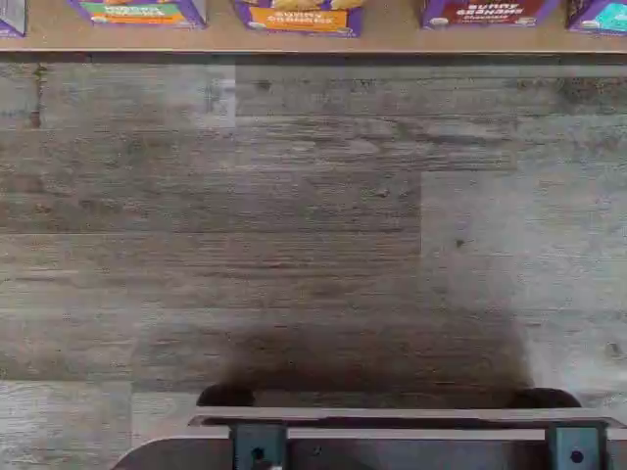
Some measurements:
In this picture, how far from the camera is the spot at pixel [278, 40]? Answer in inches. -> about 28.5 inches
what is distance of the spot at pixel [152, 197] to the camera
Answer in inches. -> about 31.5 inches
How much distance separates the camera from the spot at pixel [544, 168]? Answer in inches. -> about 30.9 inches
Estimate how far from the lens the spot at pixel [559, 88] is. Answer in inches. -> about 30.8 inches
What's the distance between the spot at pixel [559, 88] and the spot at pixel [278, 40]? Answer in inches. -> about 14.7 inches
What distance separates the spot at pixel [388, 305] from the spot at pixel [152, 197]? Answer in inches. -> about 13.8 inches
